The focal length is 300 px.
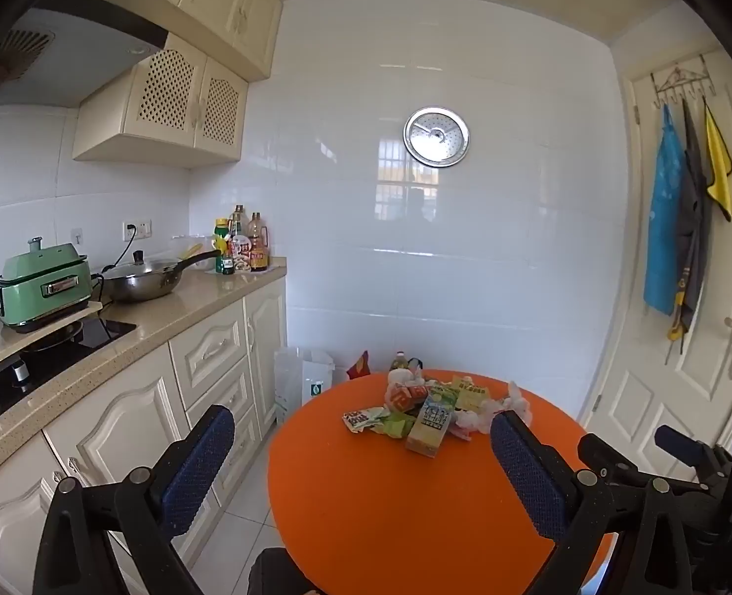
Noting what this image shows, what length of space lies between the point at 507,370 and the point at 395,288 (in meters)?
0.787

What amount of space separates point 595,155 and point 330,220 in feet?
4.740

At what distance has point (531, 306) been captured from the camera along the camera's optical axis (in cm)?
143.8

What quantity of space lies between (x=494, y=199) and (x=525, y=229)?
0.689 ft

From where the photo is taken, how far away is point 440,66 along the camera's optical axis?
1.131 m

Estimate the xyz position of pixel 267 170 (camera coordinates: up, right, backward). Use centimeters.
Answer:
(68.5, -52.2, -147.9)

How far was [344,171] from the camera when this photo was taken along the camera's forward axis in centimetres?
142.2

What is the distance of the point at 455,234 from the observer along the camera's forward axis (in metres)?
1.415

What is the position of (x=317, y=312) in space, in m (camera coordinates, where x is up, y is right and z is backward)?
(-0.084, -0.272, -1.695)

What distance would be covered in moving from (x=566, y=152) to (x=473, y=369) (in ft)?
4.195

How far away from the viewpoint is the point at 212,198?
4.898 feet

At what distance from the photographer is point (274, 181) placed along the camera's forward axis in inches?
58.88

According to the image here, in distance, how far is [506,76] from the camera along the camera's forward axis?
1.075 metres

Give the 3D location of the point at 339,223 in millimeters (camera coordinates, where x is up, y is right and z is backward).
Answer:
(378, -133, -1516)

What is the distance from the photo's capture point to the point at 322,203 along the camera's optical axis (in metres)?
1.499

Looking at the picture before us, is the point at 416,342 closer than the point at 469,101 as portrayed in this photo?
No

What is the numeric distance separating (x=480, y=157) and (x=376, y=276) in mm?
802

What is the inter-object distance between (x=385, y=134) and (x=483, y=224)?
63.9 cm

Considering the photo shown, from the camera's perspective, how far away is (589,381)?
145.2 cm
